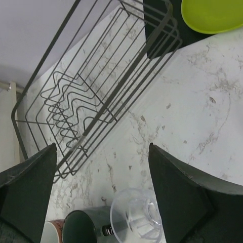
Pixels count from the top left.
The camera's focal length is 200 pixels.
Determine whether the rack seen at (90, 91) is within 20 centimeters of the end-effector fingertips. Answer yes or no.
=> no
